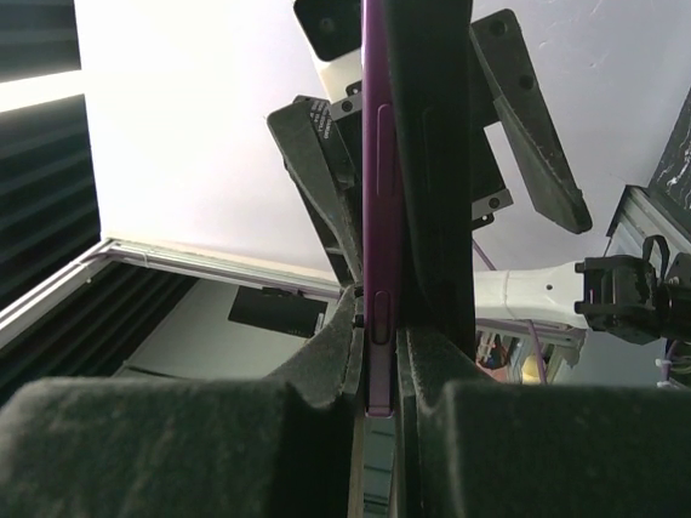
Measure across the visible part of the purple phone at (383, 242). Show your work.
True span: about 8.6 cm
Endpoints: (382, 13), (384, 415)
Span in pixels = sqrt((384 - 382)^2 + (415 - 13)^2) = 402 px
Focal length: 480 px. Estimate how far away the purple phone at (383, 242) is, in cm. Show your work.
Depth = focal length * true span / span in pixels = 480 * 8.6 / 402 = 10.3 cm
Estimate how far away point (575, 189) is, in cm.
17.8
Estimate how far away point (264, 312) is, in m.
1.040
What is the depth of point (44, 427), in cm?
3.2
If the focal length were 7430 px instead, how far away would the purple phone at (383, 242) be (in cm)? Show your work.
Depth = focal length * true span / span in pixels = 7430 * 8.6 / 402 = 159.0 cm
